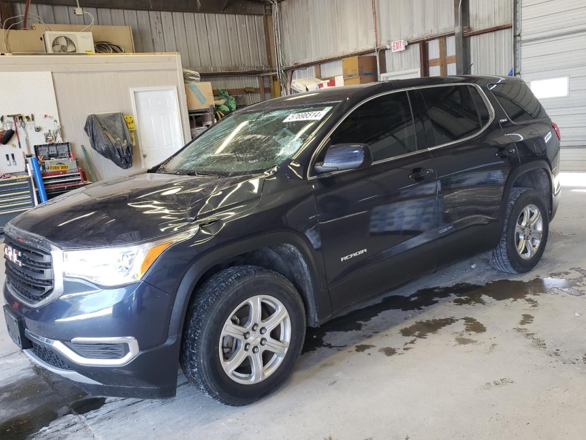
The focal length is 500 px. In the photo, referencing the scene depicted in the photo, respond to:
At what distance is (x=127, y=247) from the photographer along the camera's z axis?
210 centimetres

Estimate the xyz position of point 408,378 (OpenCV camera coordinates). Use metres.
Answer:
(0.61, 0.84, 2.67)

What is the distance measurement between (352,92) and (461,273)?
78.6 inches

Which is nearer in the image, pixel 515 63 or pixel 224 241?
pixel 224 241

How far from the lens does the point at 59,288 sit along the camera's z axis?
2.16 m

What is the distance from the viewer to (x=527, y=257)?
160 inches

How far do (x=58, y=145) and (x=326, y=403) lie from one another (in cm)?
820

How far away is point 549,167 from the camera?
13.6ft

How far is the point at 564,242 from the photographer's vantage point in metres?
4.90

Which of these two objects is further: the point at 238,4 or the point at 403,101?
the point at 238,4

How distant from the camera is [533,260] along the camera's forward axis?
4130 mm

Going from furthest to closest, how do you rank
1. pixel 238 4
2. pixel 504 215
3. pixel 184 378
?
pixel 238 4 > pixel 504 215 > pixel 184 378

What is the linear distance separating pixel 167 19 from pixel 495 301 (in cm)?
1221

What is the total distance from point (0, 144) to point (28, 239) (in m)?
7.27

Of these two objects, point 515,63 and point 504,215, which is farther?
point 515,63

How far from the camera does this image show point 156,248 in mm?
2120

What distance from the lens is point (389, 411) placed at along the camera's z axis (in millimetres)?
2376

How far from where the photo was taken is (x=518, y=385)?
251cm

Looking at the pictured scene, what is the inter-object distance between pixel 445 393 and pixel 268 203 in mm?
1280

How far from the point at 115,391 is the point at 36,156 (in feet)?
25.4

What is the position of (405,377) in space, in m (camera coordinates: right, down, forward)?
(0.60, 0.84, 2.68)

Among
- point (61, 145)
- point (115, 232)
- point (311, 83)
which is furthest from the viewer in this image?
point (311, 83)

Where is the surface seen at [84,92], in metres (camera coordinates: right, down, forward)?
(-3.95, -2.41, 9.38)
